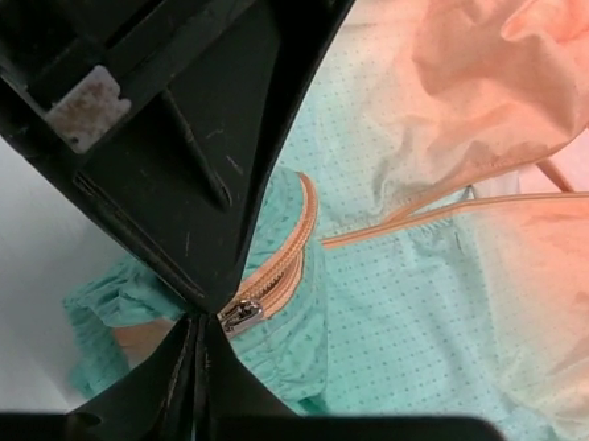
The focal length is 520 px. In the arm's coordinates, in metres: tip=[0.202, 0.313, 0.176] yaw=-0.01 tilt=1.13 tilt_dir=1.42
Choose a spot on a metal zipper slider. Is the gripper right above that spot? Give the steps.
Metal zipper slider: at (244, 313)
Going straight down, the gripper lands at: (133, 355)
Offset right in the picture ≈ 0.016 m
Offset up in the picture ≈ 0.005 m
Picture right, in the arm's axes = (cos(yaw), sin(yaw)) = (cos(-0.01), sin(-0.01)) = (1.000, -0.010)
Picture up, in the arm's axes = (-sin(yaw), cos(yaw)) = (0.010, 1.000)
Move = offset right * picture right + offset up * picture up = 0.016 * (1.000, -0.010) + 0.005 * (0.010, 1.000) = (0.016, 0.005) m
Target = tip + move = (0.202, 0.313) + (0.016, 0.005) = (0.218, 0.318) m
Distance to move = sqrt(0.016^2 + 0.005^2) = 0.017 m
Lined up (within 0.02 m)? 0.017 < 0.02, so yes
